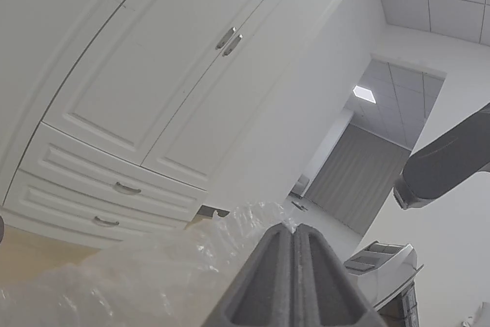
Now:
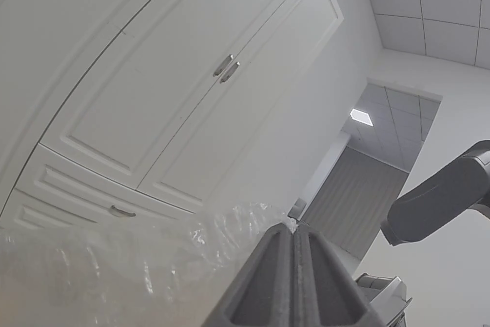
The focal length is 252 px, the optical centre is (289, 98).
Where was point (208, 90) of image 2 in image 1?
[211, 63]
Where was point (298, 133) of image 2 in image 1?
[302, 109]
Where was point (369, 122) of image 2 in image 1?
[372, 99]
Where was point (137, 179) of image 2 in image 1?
[141, 155]
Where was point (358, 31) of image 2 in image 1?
[362, 6]
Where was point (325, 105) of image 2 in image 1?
[328, 81]
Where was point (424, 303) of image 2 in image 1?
[431, 277]
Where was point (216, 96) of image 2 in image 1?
[218, 70]
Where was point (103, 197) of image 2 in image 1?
[108, 174]
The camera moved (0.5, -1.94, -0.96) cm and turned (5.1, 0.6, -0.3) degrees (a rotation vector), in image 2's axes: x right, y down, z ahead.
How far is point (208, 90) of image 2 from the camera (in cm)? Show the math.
Match in image 1: (211, 63)
Lens distortion: small
Without the rotation = (211, 63) rotated by (-5.1, -0.6, 0.3) degrees = (209, 85)
Parallax in y = 85 − 90 = -5 px, too small to triangulate
Estimated depth ≈ 97.3 cm
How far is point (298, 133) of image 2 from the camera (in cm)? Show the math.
Match in image 1: (302, 109)
Lens distortion: small
Without the rotation = (302, 109) rotated by (-5.1, -0.6, 0.3) degrees = (299, 132)
Parallax in x = 299 − 298 = 1 px, too small to triangulate
Estimated depth ≈ 233.9 cm
